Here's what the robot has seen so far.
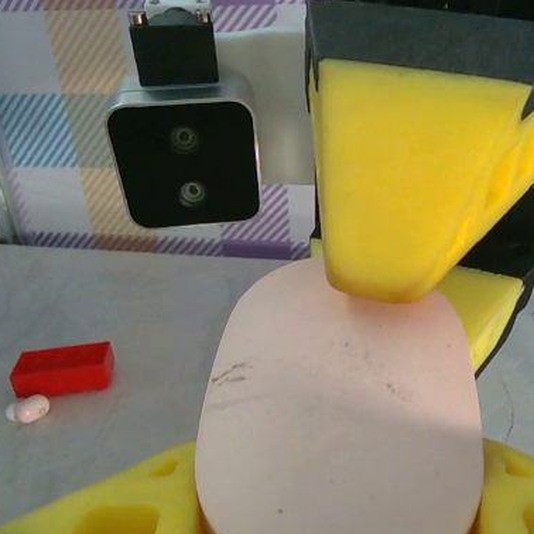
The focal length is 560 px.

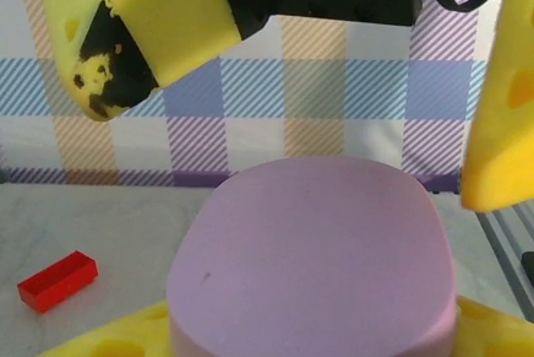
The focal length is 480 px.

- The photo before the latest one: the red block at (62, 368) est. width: 0.03 m
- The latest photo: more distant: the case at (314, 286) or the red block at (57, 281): the red block
